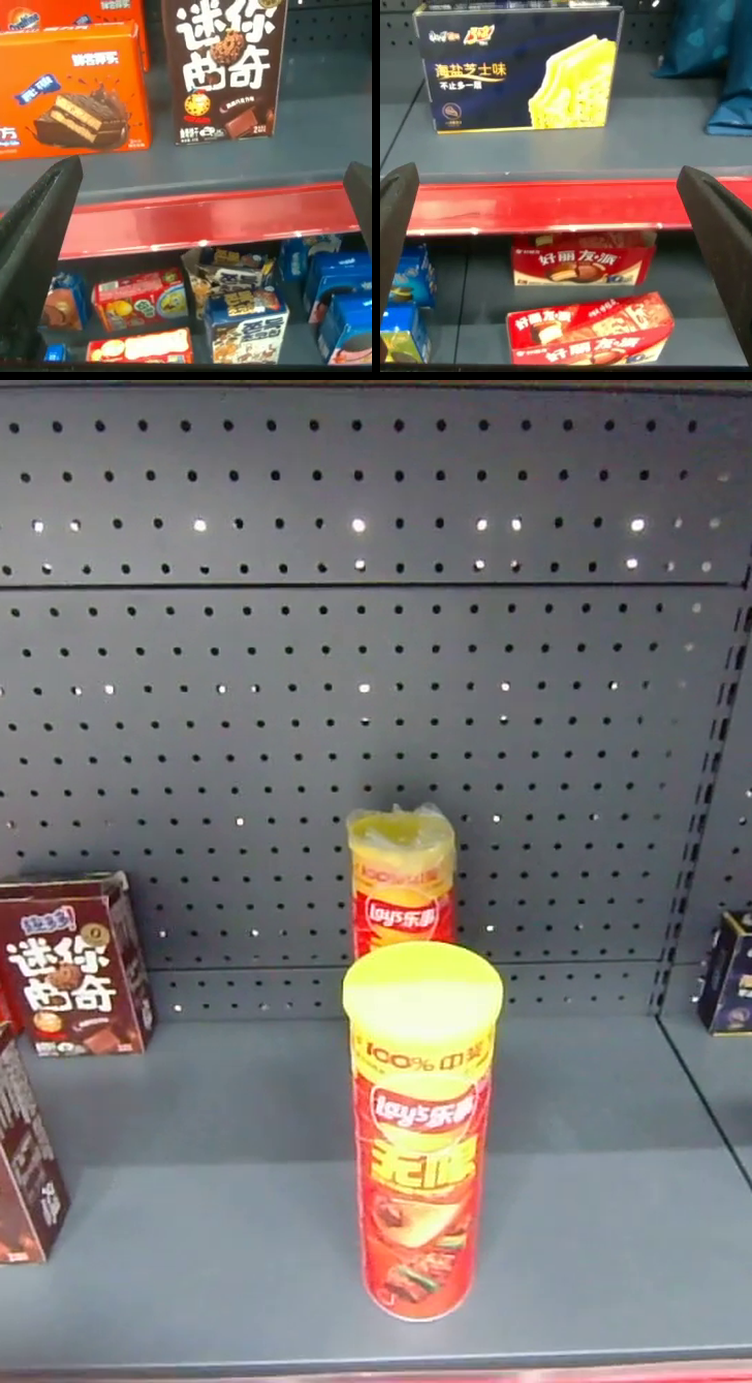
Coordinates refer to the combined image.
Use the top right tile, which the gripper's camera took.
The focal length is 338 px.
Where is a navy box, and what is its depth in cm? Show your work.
Location: (520, 67)
Endpoints: (423, 69), (616, 62)
Apparent span = √((616 − 423)² + (69 − 62)²) = 193 px
Actual span ≈ 18.8 cm
Depth = focal length × actual span ÷ apparent span = 338 × 18.8 ÷ 193 = 32.9 cm
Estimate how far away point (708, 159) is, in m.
0.309
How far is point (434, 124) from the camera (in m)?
0.351
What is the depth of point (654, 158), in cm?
31.1
